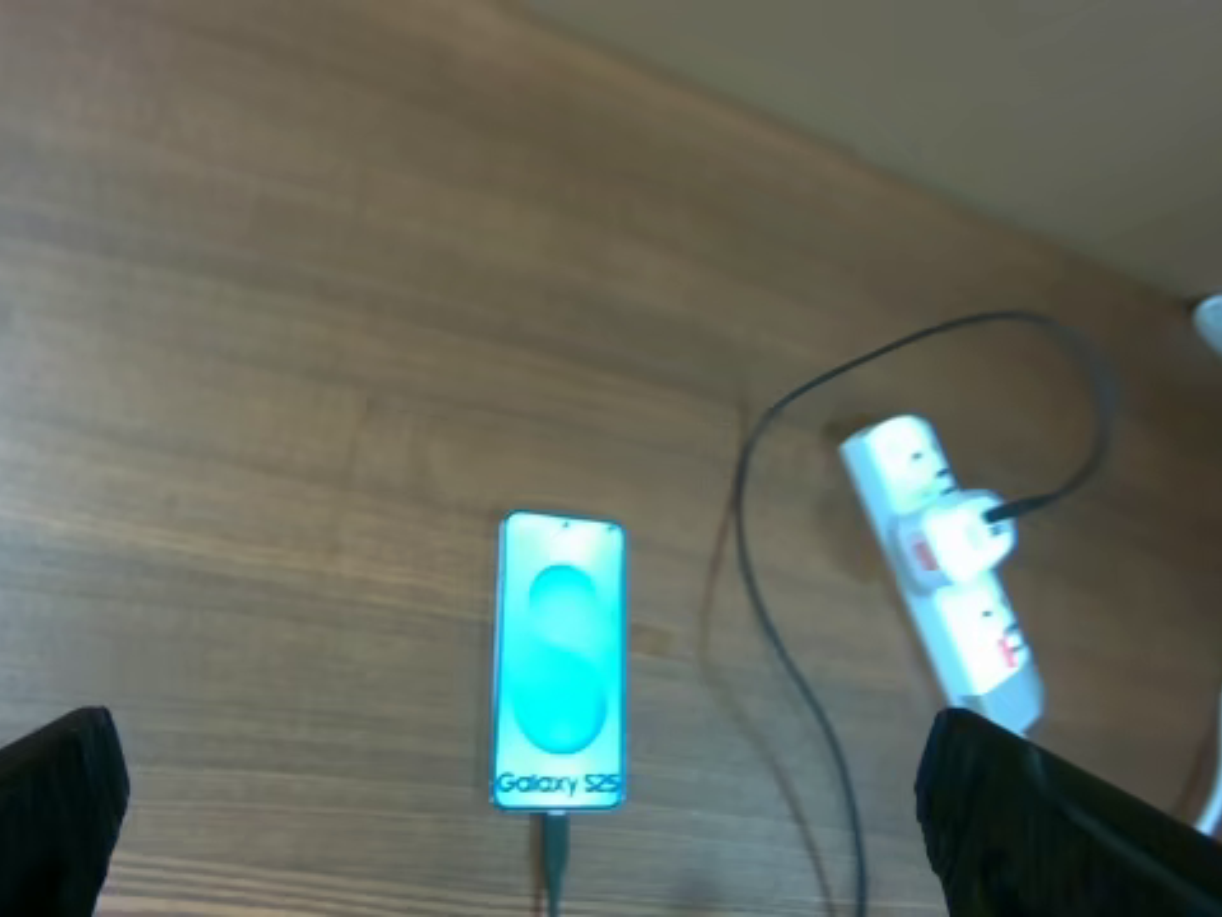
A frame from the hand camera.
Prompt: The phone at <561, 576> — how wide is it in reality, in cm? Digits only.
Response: 6.9

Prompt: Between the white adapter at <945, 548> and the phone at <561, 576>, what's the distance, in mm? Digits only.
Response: 233

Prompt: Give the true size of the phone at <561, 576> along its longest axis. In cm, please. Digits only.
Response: 14.6

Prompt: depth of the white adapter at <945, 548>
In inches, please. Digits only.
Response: 19.0

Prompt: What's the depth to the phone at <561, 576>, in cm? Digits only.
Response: 43.4

